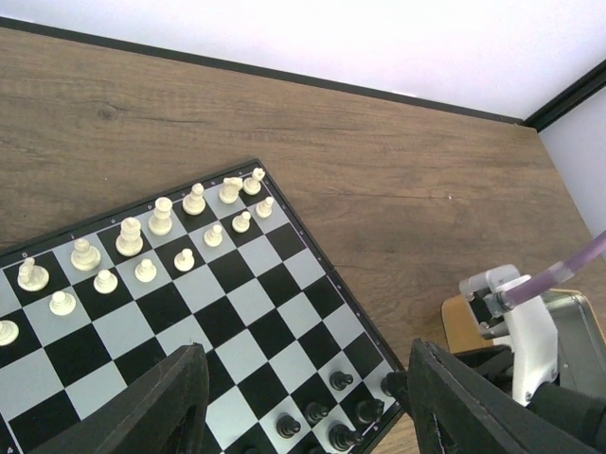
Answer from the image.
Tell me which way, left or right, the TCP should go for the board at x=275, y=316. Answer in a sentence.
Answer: To line up with the board, the gripper must shift left.
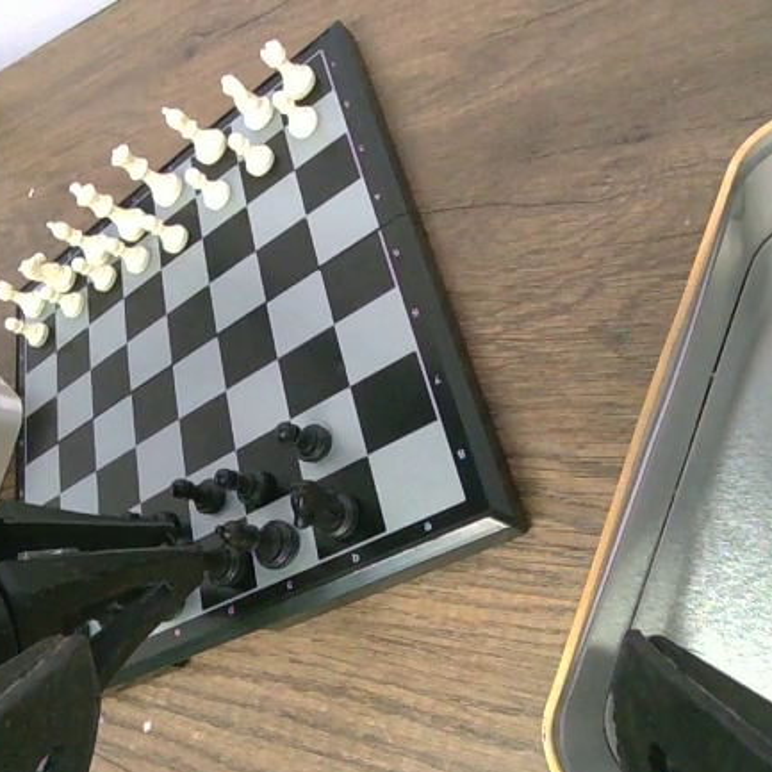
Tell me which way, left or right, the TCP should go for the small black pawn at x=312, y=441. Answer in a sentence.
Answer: To line up with the small black pawn at x=312, y=441, the gripper must shift left.
